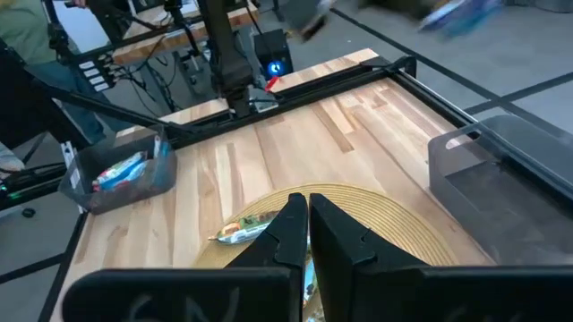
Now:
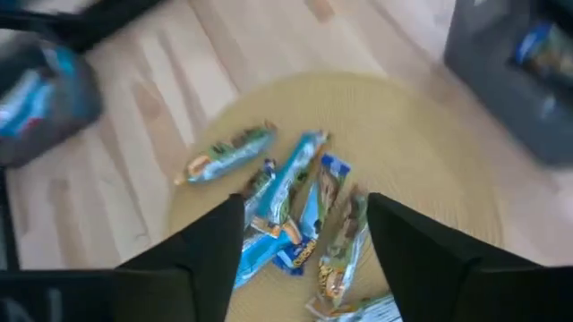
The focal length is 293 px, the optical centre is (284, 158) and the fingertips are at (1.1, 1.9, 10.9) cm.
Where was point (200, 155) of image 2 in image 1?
[232, 222]
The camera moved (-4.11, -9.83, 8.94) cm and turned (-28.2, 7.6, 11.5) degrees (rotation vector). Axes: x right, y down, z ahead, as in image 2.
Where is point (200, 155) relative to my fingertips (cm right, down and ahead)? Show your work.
In image 1: (232, 222)
Lens distortion: small
Corrected for the turn = (232, 222) rotated by (28.2, -7.6, -11.5) degrees = (189, 89)
Disparity in y = 89 - 155 = -66 px
Pixels from centre = 89 - 158 = -69 px
Depth = (focal length * move down - pixels from centre * move ahead) / disparity = (293 * (-9.83) - (-69) * 8.94) / (-66) = (-2880.19 - (-616.86)) / (-66) = -2263.33 / (-66) = 34.3 cm
Right of the camera = (x - centre x) * depth / focal length = (200 - 284) * 34.3 / 293 = -9.8 cm
Down from the camera = (y - centre y) * depth / focal length = (155 - 158) * 34.3 / 293 = -0.4 cm
From the fingertips = (right, down, depth) - fingertips = (-9.8, -0.4, 34.3) - (1.1, 1.9, 10.9) = (-10.9, -2.3, 23.4) cm
Is that point where the fingertips would close? no
